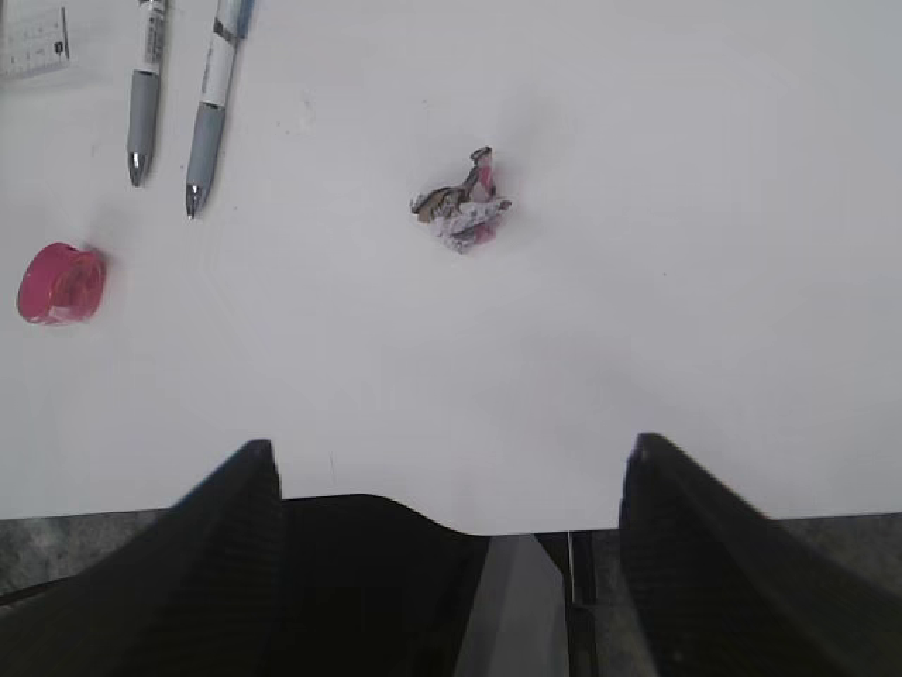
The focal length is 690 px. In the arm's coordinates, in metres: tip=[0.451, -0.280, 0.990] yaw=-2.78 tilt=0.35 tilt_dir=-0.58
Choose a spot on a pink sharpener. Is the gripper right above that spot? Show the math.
Pink sharpener: at (61, 279)
Spot straight below the gripper: (532, 302)
Gap right in the image ≈ -0.224 m
Gap up in the image ≈ 0.010 m
Image right, in the arm's axes = (cos(yaw), sin(yaw)) = (cos(-2.78), sin(-2.78)) = (-0.935, -0.354)
Image up, in the arm's axes = (-sin(yaw), cos(yaw)) = (0.354, -0.935)
Move = gap right · image right + gap up · image up = -0.224 · (-0.935, -0.354) + 0.010 · (0.354, -0.935) = (0.213, 0.070) m
Goal = tip + move = (0.451, -0.280) + (0.213, 0.070) = (0.664, -0.210) m
Length of the move = √(0.213² + 0.070²) = 0.224 m
Lined up (within 0.02 m)? 0.224 ≥ 0.02, so no
